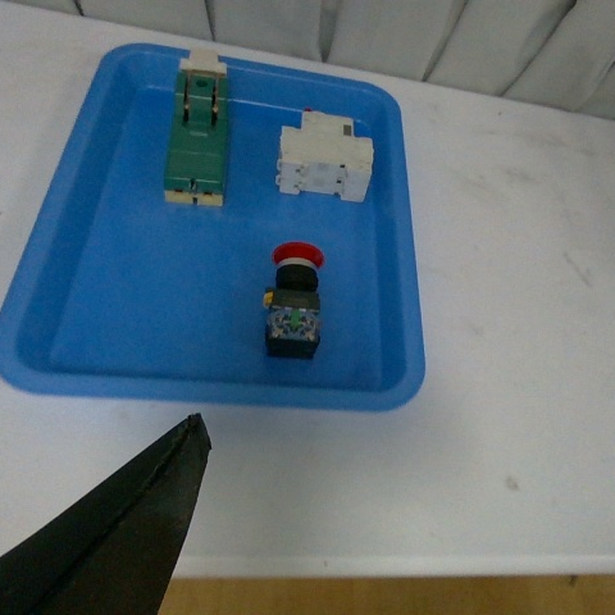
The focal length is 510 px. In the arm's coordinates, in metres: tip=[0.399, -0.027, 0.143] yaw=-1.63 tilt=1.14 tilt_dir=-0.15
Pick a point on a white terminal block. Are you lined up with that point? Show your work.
White terminal block: at (324, 159)
Where the gripper would land, going straight down: (284, 579)
Error right in the picture ~ -0.001 m
Error up in the picture ~ 0.293 m
Picture right, in the arm's axes = (cos(yaw), sin(yaw)) = (cos(-1.63), sin(-1.63)) = (-0.059, -0.998)
Picture up, in the arm's axes = (-sin(yaw), cos(yaw)) = (0.998, -0.059)
Move = error right * picture right + error up * picture up = -0.001 * (-0.059, -0.998) + 0.293 * (0.998, -0.059) = (0.292, -0.016) m
Target = tip + move = (0.399, -0.027) + (0.292, -0.016) = (0.691, -0.043) m
Length of the move = sqrt(0.292**2 + (-0.016)**2) = 0.292 m
Lined up (within 0.02 m)? 0.292 >= 0.02, so no
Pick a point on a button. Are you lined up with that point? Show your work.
Button: at (295, 301)
Where the gripper would land, going straight down: (284, 579)
Error right in the picture ~ -0.013 m, ignoring height (the point only appears right of the landing spot because of the viewpoint)
Error up in the picture ~ 0.162 m
Picture right, in the arm's axes = (cos(yaw), sin(yaw)) = (cos(-1.63), sin(-1.63)) = (-0.059, -0.998)
Picture up, in the arm's axes = (-sin(yaw), cos(yaw)) = (0.998, -0.059)
Move = error right * picture right + error up * picture up = -0.013 * (-0.059, -0.998) + 0.162 * (0.998, -0.059) = (0.162, 0.003) m
Target = tip + move = (0.399, -0.027) + (0.162, 0.003) = (0.561, -0.024) m
Length of the move = sqrt(0.162**2 + 0.003**2) = 0.162 m
Lined up (within 0.02 m)? 0.162 >= 0.02, so no
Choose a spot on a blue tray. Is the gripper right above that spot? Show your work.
Blue tray: at (106, 309)
Where the gripper would land, going straight down: (284, 579)
Error right in the picture ~ -0.137 m
Error up in the picture ~ 0.157 m
Picture right, in the arm's axes = (cos(yaw), sin(yaw)) = (cos(-1.63), sin(-1.63)) = (-0.059, -0.998)
Picture up, in the arm's axes = (-sin(yaw), cos(yaw)) = (0.998, -0.059)
Move = error right * picture right + error up * picture up = -0.137 * (-0.059, -0.998) + 0.157 * (0.998, -0.059) = (0.165, 0.127) m
Target = tip + move = (0.399, -0.027) + (0.165, 0.127) = (0.564, 0.100) m
Length of the move = sqrt(0.165**2 + 0.127**2) = 0.208 m
Lined up (within 0.02 m)? 0.208 >= 0.02, so no
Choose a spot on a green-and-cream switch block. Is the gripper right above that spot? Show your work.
Green-and-cream switch block: at (197, 135)
Where the gripper would land, going straight down: (284, 579)
Error right in the picture ~ -0.102 m
Error up in the picture ~ 0.301 m
Picture right, in the arm's axes = (cos(yaw), sin(yaw)) = (cos(-1.63), sin(-1.63)) = (-0.059, -0.998)
Picture up, in the arm's axes = (-sin(yaw), cos(yaw)) = (0.998, -0.059)
Move = error right * picture right + error up * picture up = -0.102 * (-0.059, -0.998) + 0.301 * (0.998, -0.059) = (0.306, 0.084) m
Target = tip + move = (0.399, -0.027) + (0.306, 0.084) = (0.705, 0.057) m
Length of the move = sqrt(0.306**2 + 0.084**2) = 0.317 m
Lined up (within 0.02 m)? 0.317 >= 0.02, so no
